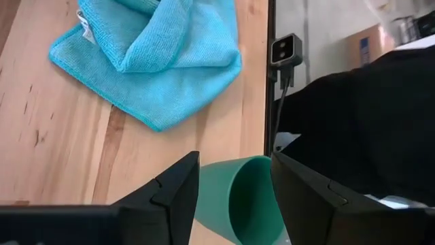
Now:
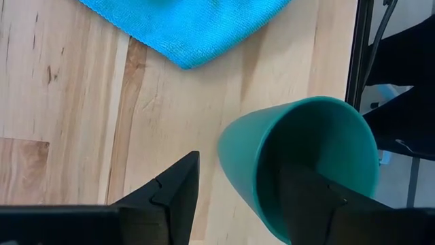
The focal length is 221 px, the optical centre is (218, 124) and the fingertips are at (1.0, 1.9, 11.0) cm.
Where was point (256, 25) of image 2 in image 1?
[208, 100]
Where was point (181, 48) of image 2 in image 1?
[155, 115]
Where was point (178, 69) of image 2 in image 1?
[150, 131]
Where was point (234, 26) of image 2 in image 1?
[193, 101]
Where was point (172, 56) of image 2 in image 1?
[148, 122]
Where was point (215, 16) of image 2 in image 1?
[179, 93]
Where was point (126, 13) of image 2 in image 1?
[111, 88]
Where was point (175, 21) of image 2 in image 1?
[149, 96]
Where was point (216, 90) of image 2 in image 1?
[178, 148]
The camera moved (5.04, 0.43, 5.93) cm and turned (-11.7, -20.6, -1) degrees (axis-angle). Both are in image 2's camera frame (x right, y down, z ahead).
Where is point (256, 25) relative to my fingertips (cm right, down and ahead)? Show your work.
Same point in image 1: (208, 100)
Lens distortion: small
Corrected for the turn = (208, 100) rotated by (11.7, 20.6, 1) degrees = (293, 50)
Disparity in x = 293 - 256 = 37 px
Pixels from centre = 293 - 218 = 75 px
Depth = (focal length * move right - pixels from centre * move ahead) / disparity = (221 * 5.04 - 75 * 5.93) / 37 = (1113.84 - 444.75) / 37 = 669.09 / 37 = 18.1 cm
Right of the camera = (x - centre x) * depth / focal length = (256 - 218) * 18.1 / 221 = 3.1 cm
Down from the camera = (y - centre y) * depth / focal length = (25 - 124) * 18.1 / 221 = -8.1 cm
From the fingertips = (right, down, depth) - fingertips = (3.1, -8.1, 18.1) - (1.0, 1.9, 11.0) = (2.1, -10.0, 7.1) cm
Is that point where the fingertips would close? no
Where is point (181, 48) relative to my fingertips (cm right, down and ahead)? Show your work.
Same point in image 1: (155, 115)
Lens distortion: small
Corrected for the turn = (155, 115) rotated by (11.7, 20.6, 1) degrees = (236, 69)
Disparity in x = 236 - 181 = 55 px
Pixels from centre = 236 - 218 = 18 px
Depth = (focal length * move right - pixels from centre * move ahead) / disparity = (221 * 5.04 - 18 * 5.93) / 55 = (1113.84 - 106.74) / 55 = 1007.1 / 55 = 18.3 cm
Right of the camera = (x - centre x) * depth / focal length = (181 - 218) * 18.3 / 221 = -3.1 cm
Down from the camera = (y - centre y) * depth / focal length = (48 - 124) * 18.3 / 221 = -6.3 cm
From the fingertips = (right, down, depth) - fingertips = (-3.1, -6.3, 18.3) - (1.0, 1.9, 11.0) = (-4.1, -8.2, 7.3) cm
Is that point where the fingertips would close? no
